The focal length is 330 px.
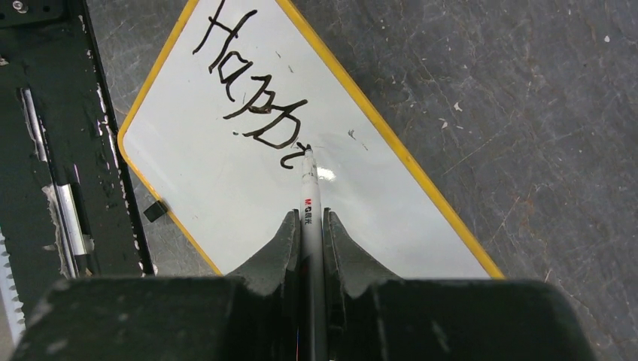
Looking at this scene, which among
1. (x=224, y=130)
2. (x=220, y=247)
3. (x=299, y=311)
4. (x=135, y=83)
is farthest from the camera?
(x=135, y=83)

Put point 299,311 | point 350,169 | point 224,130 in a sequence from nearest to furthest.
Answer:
point 299,311 → point 350,169 → point 224,130

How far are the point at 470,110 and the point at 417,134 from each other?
2.65 inches

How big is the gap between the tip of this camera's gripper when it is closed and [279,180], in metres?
0.084

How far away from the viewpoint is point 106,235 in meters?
0.316

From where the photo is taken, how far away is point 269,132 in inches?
8.50

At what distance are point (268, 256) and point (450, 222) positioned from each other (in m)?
0.131

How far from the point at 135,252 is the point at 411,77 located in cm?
33.6

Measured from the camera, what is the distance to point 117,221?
0.318 meters

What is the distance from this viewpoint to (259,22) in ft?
0.618

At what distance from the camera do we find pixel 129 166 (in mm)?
320

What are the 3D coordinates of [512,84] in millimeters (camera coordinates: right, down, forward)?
(219, -109, 362)

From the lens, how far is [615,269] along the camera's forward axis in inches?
14.48

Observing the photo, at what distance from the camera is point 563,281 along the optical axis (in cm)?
36.2

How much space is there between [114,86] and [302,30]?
0.240 m

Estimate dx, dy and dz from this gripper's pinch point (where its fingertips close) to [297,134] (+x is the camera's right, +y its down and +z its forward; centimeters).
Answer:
(-1.1, -4.7, 5.8)

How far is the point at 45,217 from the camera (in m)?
0.308

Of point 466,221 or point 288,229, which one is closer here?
point 288,229

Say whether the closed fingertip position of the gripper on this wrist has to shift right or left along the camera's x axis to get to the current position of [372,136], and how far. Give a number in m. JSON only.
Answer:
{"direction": "right", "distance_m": 0.033}

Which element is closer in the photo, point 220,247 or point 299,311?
point 299,311

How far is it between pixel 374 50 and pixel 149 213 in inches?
10.99

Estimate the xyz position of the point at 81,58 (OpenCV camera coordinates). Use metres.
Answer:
(-0.233, -0.122, 0.317)

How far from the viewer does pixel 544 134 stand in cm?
36.4

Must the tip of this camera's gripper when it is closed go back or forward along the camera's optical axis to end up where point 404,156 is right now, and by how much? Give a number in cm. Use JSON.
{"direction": "forward", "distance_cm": 3.3}

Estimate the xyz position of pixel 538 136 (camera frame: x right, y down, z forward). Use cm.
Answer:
(24.8, -5.1, 36.3)

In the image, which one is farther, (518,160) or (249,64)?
(518,160)

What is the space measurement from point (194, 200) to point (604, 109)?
1.499 ft
